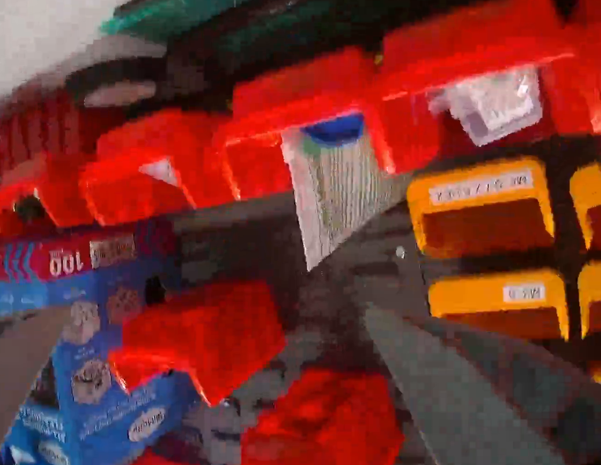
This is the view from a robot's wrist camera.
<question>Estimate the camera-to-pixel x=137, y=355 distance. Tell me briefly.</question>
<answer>It's 0.377 m away.</answer>
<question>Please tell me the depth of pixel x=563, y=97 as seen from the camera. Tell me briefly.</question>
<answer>That's 0.245 m.</answer>
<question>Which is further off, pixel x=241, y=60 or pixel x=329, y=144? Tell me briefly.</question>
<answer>Looks like pixel x=241, y=60.</answer>
